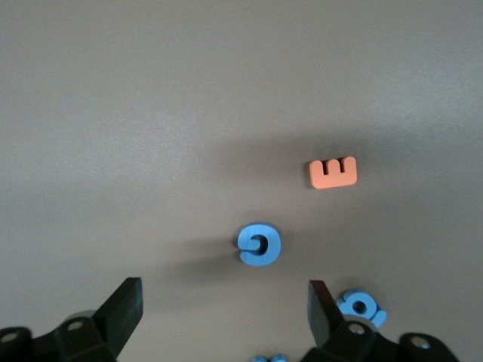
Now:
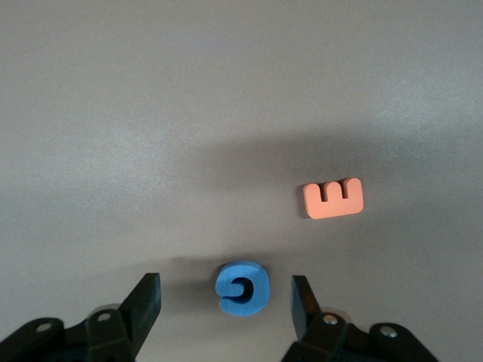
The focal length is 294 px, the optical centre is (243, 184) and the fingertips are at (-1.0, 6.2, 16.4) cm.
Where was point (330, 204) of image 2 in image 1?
[330, 177]
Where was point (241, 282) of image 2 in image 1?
[258, 239]
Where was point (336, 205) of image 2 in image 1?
[335, 178]
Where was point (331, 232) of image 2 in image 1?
[330, 200]
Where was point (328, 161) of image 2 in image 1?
[330, 143]
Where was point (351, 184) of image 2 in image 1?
[347, 161]
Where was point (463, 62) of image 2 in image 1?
[440, 64]
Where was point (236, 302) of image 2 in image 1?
[254, 255]
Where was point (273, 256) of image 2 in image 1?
[283, 219]
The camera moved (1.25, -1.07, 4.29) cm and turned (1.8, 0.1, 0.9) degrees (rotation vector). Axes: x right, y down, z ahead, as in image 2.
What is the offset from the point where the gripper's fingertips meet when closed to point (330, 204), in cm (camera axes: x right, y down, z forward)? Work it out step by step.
Match in image 1: (330, 177)
Lens distortion: small
With the camera's turn undone = (330, 177) rotated by (-1.8, -0.1, -0.9) degrees = (329, 185)
Shift in y = 185 - 204 = -19 px
Pixels from centre = 185 - 184 = 1 px
Depth = (focal length * move down - pixels from centre * move ahead) / shift = (294 * (-1.07) - 1 * 4.29) / (-19) = (-314.58 - 4.29) / (-19) = -318.87 / (-19) = 16.8 cm
Right of the camera = (x - centre x) * depth / focal length = (330 - 243) * 16.8 / 294 = 5.0 cm
Down from the camera = (y - centre y) * depth / focal length = (204 - 184) * 16.8 / 294 = 1.1 cm
From the fingertips = (right, down, depth) - fingertips = (5.0, 1.1, 16.8) - (-1.0, 6.2, 16.4) = (6.0, -5.1, 0.4) cm
Is that point where the fingertips would close? no
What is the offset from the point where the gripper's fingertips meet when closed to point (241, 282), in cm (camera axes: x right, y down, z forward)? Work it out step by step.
Match in image 1: (258, 239)
Lens distortion: small
With the camera's turn undone = (258, 239) rotated by (-1.8, -0.1, -0.9) degrees = (259, 248)
Shift in y = 248 - 282 = -34 px
Pixels from centre = 248 - 184 = 64 px
Depth = (focal length * move down - pixels from centre * move ahead) / shift = (294 * (-1.07) - 64 * 4.29) / (-34) = (-314.58 - 274.56) / (-34) = -589.14 / (-34) = 17.3 cm
Right of the camera = (x - centre x) * depth / focal length = (241 - 243) * 17.3 / 294 = -0.1 cm
Down from the camera = (y - centre y) * depth / focal length = (282 - 184) * 17.3 / 294 = 5.8 cm
From the fingertips = (right, down, depth) - fingertips = (-0.1, 5.8, 17.3) - (-1.0, 6.2, 16.4) = (0.9, -0.4, 0.9) cm
Is that point where the fingertips would close? maybe
